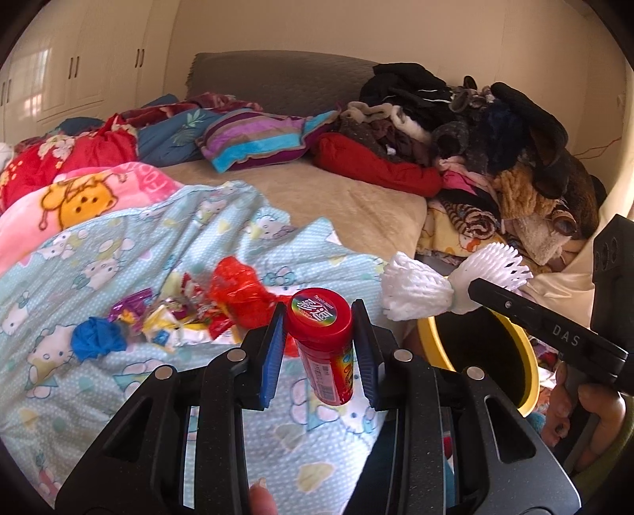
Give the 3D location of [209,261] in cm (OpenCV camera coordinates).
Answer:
(-16.3, 1.4, 34.5)

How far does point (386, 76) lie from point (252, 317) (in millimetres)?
1188

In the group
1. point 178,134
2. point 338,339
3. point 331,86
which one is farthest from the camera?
point 331,86

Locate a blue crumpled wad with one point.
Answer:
[97, 338]

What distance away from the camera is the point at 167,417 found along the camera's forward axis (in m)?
0.05

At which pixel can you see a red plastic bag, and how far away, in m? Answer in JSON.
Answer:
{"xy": [234, 288], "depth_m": 0.275}

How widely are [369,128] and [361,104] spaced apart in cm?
12.9

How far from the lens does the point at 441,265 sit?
2.825ft

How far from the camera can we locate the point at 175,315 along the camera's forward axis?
22.1 centimetres

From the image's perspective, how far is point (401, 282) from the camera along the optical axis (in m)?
0.14

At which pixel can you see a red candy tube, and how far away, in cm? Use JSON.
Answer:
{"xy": [325, 349], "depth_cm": 10.4}

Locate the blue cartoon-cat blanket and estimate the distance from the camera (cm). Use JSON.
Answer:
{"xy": [138, 253], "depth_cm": 31.2}

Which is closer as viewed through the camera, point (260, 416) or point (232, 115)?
point (260, 416)

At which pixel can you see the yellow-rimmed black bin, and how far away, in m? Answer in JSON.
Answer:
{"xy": [515, 349], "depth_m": 0.308}

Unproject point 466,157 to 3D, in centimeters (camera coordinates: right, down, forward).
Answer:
(57.2, -36.5, 75.5)

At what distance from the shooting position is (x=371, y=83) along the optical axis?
94.3cm

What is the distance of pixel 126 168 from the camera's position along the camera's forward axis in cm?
41.8

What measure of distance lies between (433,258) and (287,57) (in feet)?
5.19

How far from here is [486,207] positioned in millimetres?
755

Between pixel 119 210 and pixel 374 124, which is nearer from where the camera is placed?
pixel 119 210

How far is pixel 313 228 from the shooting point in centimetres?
41.3

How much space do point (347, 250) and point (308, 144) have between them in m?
0.60
